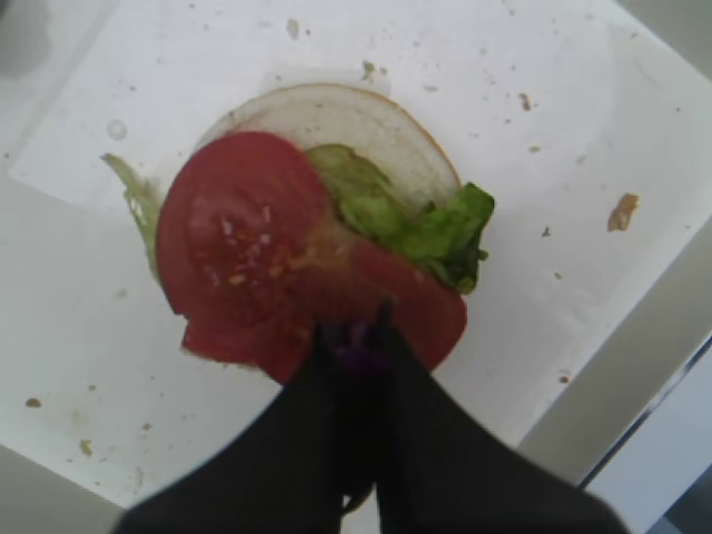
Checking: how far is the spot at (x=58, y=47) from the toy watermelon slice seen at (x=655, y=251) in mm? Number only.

no toy watermelon slice visible

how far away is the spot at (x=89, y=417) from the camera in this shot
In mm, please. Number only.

189

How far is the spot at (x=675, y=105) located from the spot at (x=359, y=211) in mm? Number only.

106

